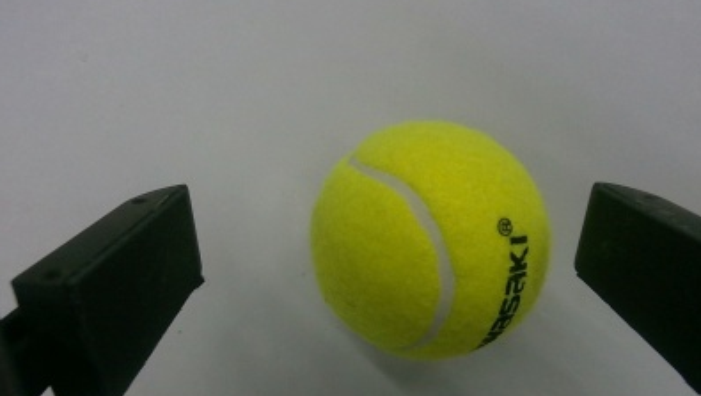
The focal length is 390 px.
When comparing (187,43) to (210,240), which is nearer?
(210,240)

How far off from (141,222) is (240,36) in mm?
138

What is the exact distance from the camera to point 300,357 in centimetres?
14.3

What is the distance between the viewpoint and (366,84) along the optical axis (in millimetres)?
168

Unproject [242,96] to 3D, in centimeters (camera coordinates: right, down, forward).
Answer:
(-4.8, -4.5, 17.5)

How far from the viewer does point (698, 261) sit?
0.062 meters

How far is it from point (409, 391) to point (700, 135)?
5.76 inches

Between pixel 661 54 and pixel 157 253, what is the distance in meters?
0.195

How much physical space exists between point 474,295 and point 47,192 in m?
0.188

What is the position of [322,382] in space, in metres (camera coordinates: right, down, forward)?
(-0.010, 0.067, 0.139)

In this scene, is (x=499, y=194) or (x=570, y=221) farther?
(x=570, y=221)

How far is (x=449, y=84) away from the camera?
163 millimetres

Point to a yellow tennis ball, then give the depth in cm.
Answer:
(432, 238), 8.3 cm

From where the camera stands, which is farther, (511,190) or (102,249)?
(511,190)

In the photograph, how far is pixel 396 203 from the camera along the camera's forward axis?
0.087m

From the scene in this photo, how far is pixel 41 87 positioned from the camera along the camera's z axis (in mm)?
190

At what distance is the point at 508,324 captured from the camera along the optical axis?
92 mm

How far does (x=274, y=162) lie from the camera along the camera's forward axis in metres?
0.164
